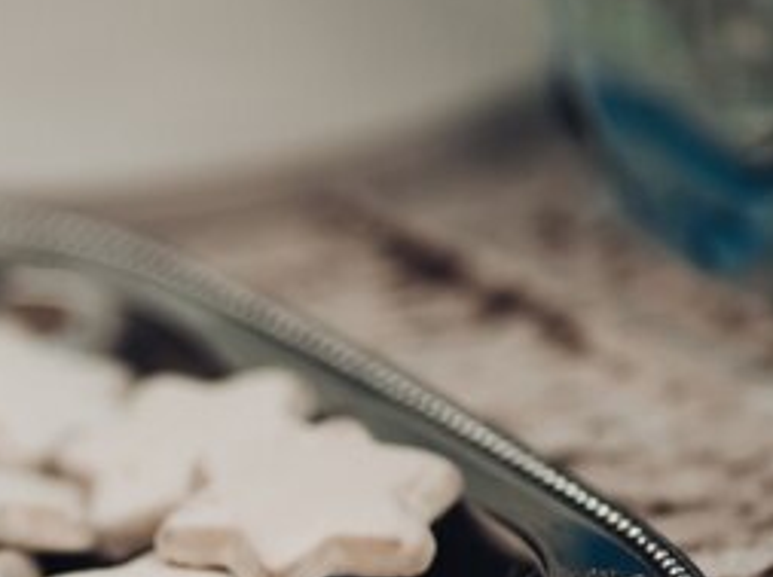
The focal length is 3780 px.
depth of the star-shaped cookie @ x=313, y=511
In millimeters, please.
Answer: Approximately 710 millimeters.
